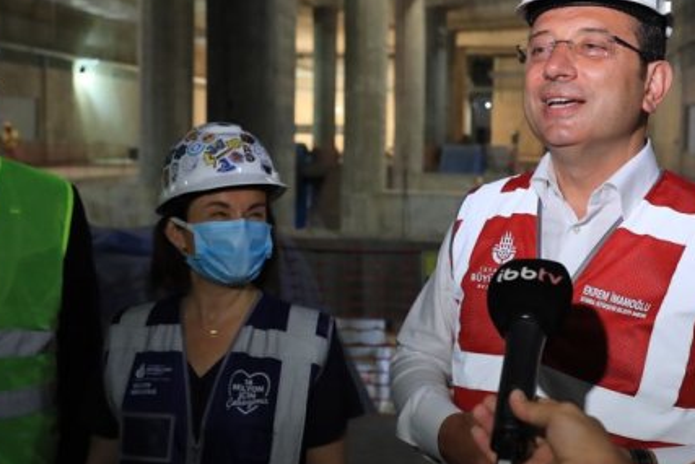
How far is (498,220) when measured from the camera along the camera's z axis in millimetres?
2025

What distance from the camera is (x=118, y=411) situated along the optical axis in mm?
2307

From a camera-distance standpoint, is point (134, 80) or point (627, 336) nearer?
point (627, 336)

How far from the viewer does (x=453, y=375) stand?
6.67 feet

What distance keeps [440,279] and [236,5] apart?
8568mm

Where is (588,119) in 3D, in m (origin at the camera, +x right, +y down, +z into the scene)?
(0.57, -0.27, 1.90)

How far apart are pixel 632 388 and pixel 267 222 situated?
1302 mm

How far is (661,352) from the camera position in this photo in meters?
1.71

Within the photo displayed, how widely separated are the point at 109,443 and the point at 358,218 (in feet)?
59.2

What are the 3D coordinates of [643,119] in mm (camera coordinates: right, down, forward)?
(739, -280, 1997)

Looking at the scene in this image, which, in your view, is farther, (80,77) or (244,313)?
(80,77)

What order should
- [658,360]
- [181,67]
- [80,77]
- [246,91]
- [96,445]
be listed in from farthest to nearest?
[80,77] → [181,67] → [246,91] → [96,445] → [658,360]

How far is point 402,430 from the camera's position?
6.55 feet

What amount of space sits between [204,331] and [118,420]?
13.3 inches

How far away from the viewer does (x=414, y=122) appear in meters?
27.1

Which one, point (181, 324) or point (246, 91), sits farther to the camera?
point (246, 91)

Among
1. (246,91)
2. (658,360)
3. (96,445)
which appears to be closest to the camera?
(658,360)

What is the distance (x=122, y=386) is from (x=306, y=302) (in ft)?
14.1

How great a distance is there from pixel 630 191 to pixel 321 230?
47.2 feet

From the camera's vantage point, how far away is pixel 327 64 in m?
33.7

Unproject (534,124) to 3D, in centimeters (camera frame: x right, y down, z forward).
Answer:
(47, -27, 200)

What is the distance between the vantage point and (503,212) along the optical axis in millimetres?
2042

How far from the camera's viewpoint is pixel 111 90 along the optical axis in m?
38.7
